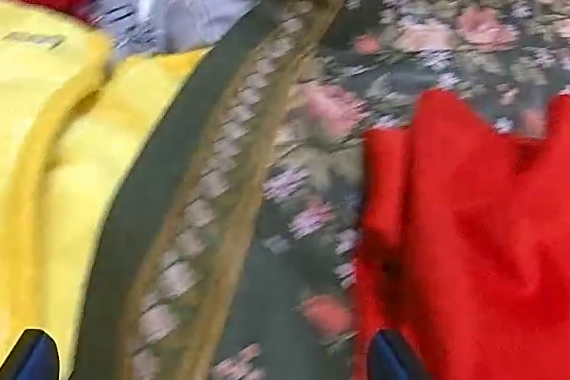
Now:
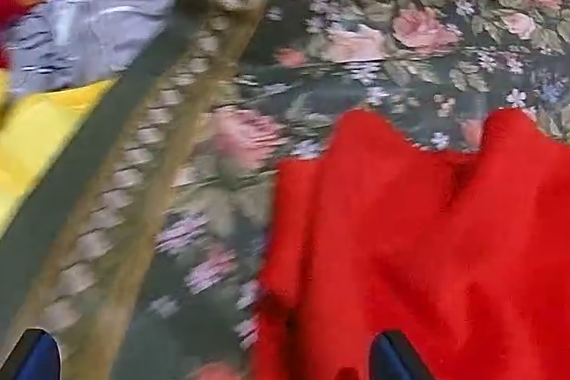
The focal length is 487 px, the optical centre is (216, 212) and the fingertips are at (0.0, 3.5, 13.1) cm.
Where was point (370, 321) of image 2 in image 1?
[456, 272]
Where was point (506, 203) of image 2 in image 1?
[566, 183]
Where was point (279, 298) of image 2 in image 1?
[380, 243]
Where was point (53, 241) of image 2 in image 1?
[180, 176]
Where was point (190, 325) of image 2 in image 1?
[298, 262]
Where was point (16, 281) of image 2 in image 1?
[156, 205]
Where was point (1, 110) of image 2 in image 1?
[107, 66]
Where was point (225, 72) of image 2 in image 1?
[308, 51]
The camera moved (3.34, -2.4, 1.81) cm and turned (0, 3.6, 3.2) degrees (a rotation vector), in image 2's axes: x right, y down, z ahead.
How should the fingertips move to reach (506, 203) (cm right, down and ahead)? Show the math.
Same point in image 1: (566, 183)
Lens distortion: too large to triangulate
Depth by eye ≈ 19.7 cm
Right of the camera ≈ 13.5 cm
Down from the camera ≈ -0.4 cm
Offset = (right, down, depth) − fingertips = (13.5, -0.4, 19.7) − (0.0, 3.5, 13.1) = (13.5, -3.9, 6.6) cm
Between the fingers? no
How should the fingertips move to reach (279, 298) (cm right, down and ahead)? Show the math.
Same point in image 1: (380, 243)
Lens distortion: too large to triangulate
Depth by eye ≈ 18.7 cm
Right of the camera = (x − centre x) × depth ÷ focal length = (279 − 216) × 18.7 ÷ 487 = 2.4 cm
Down from the camera = (y − centre y) × depth ÷ focal length = (298 − 212) × 18.7 ÷ 487 = 3.3 cm
Offset = (right, down, depth) − fingertips = (2.4, 3.3, 18.7) − (0.0, 3.5, 13.1) = (2.4, -0.2, 5.6) cm
Between the fingers? no
